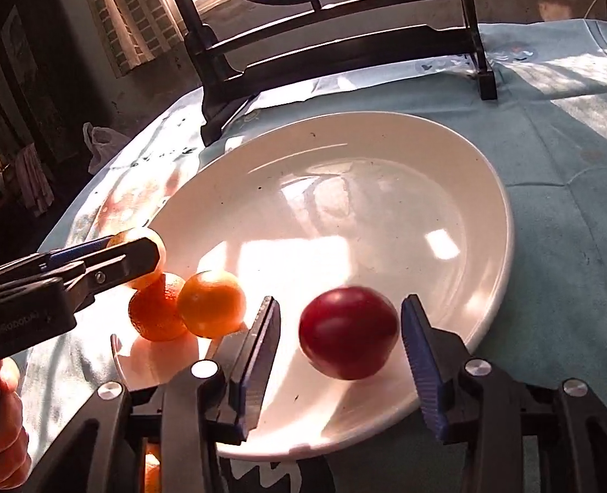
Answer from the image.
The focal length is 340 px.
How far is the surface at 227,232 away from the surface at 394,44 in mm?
Approximately 276 millimeters.
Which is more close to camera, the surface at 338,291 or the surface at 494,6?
The surface at 338,291 is nearer the lens.
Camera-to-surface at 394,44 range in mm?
About 323 millimeters from the camera.
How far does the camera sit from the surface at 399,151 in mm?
Approximately 228 millimeters.
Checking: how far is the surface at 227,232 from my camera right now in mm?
The surface at 227,232 sits about 259 millimeters away.
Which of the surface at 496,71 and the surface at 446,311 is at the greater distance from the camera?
The surface at 496,71 is more distant.
